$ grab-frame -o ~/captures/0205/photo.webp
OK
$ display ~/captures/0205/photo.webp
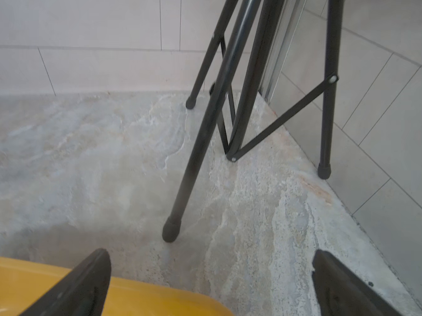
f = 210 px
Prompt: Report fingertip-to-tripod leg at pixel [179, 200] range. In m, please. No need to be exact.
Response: roughly 0.12m

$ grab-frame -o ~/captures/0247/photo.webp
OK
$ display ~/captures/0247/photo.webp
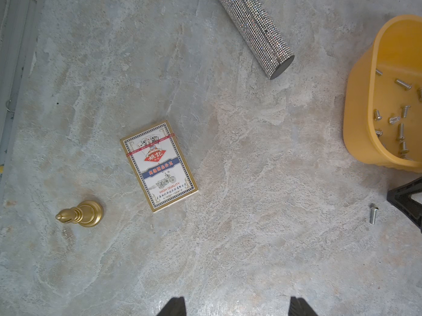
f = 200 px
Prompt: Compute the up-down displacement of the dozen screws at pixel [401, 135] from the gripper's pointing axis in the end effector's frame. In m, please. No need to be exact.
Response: 0.02m up

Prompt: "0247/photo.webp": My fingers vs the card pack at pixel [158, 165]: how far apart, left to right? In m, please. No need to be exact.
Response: 0.09m left

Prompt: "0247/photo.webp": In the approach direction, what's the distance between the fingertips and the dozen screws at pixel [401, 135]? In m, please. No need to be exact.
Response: roughly 0.23m

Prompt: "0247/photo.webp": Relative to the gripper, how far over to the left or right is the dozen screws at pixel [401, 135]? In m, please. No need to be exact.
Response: 0.23m right

